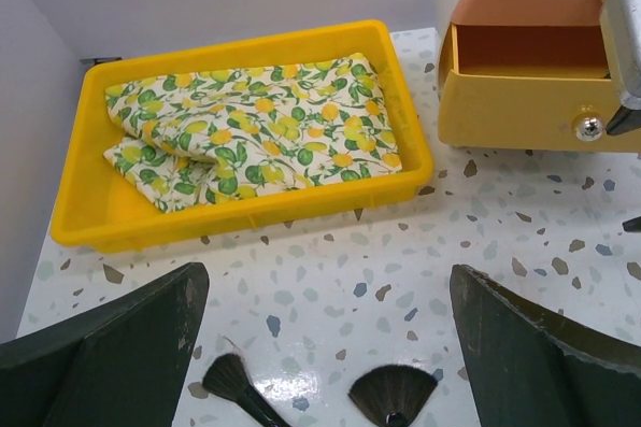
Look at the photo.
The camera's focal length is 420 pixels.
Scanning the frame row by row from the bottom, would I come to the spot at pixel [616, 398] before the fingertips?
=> yes
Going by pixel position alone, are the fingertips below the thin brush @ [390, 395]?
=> no
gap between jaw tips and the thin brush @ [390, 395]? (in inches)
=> 9.7
